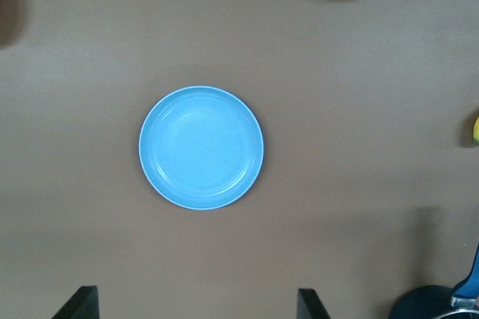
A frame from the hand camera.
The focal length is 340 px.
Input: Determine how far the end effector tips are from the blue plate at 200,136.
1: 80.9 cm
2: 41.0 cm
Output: 2
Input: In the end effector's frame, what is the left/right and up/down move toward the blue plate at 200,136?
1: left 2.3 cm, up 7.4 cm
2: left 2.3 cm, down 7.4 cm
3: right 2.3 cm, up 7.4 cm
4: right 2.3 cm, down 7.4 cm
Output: 1
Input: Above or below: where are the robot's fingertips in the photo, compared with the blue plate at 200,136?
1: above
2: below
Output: 2
